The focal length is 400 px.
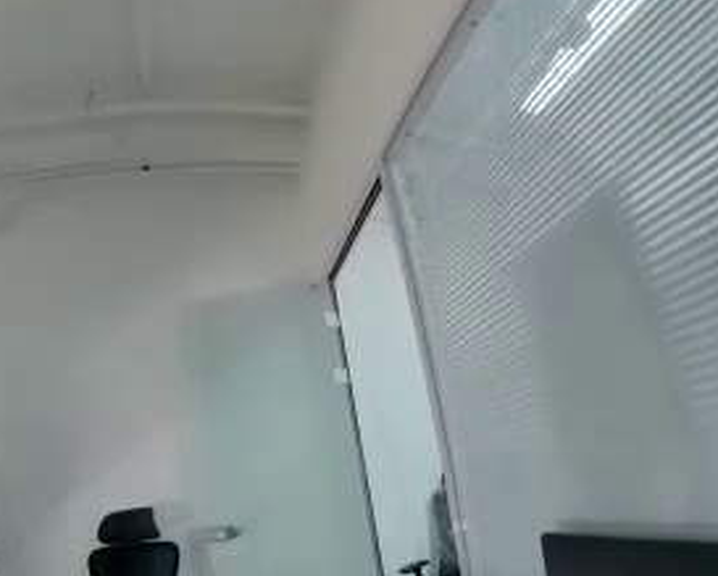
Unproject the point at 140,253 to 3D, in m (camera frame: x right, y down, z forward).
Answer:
(-1.348, -0.266, 2.395)

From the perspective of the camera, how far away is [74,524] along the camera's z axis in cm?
158.2

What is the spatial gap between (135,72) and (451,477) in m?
2.748

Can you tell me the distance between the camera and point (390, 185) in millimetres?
1552

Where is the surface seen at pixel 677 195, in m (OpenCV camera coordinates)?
(0.506, -0.181, 0.568)

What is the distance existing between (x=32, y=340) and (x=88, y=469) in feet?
2.792

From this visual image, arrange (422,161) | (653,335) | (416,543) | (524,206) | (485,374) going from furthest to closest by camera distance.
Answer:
(416,543), (422,161), (485,374), (524,206), (653,335)

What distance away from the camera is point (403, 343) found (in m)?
2.071

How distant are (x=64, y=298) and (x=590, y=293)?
2.632 metres

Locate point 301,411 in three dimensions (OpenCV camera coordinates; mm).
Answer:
(-323, 664, 2094)

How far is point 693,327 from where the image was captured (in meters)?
0.521

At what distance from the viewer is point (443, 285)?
122.3 centimetres

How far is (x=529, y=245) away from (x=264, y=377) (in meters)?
1.666

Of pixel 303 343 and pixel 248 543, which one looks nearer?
pixel 248 543

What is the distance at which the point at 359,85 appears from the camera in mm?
1859

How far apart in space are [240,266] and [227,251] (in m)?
0.143

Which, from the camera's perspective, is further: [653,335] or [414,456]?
[414,456]

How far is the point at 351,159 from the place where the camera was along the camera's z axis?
1.951 m

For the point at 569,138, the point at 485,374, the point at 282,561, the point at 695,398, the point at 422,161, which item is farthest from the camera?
the point at 282,561

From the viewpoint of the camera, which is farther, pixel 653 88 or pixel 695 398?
pixel 653 88

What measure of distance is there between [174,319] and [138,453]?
2.595 feet

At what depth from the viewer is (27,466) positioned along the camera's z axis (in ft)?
5.444

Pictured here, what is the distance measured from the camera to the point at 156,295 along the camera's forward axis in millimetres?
2283
